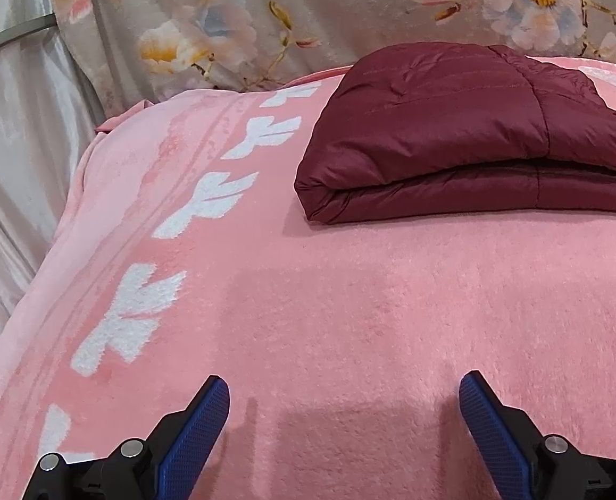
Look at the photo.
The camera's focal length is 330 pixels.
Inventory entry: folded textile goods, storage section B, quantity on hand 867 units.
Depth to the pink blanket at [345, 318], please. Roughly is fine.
159 millimeters
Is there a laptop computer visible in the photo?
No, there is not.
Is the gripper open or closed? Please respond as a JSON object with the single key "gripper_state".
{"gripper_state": "open"}
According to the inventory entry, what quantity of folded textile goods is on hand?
The quantity on hand is 867 units.
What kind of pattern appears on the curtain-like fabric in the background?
A floral pattern
